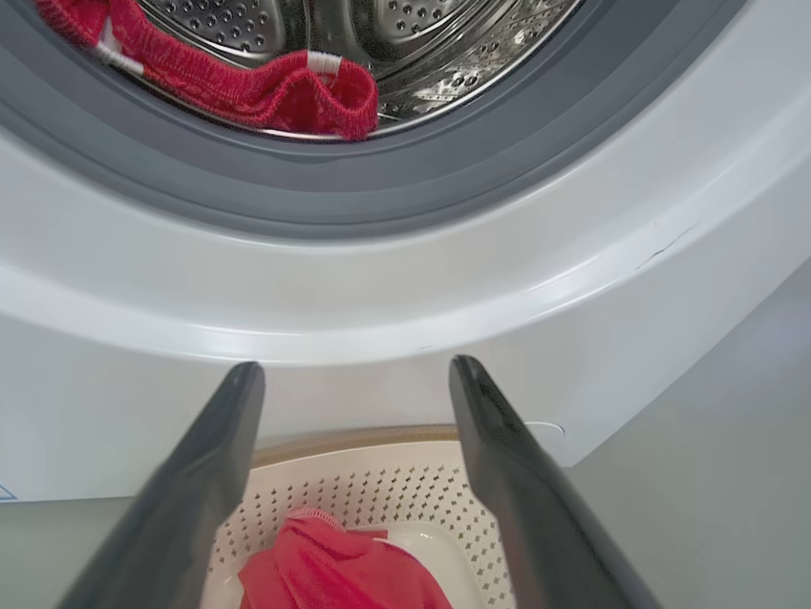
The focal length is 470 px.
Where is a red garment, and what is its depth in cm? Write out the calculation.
Location: (339, 590)
Opposite edges: (239, 576), (431, 576)
Size in the image = 431 − 239 = 192 px
Physical size ≈ 12.2 cm
Distance = focal length × physical size / size in the image = 470 × 12.2 / 192 = 29.9 cm
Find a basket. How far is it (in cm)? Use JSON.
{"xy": [391, 488], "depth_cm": 36.3}
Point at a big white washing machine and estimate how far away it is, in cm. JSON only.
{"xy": [47, 246], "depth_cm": 18.8}
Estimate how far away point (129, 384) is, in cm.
24.2
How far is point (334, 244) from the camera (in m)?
0.217
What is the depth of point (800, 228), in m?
0.231
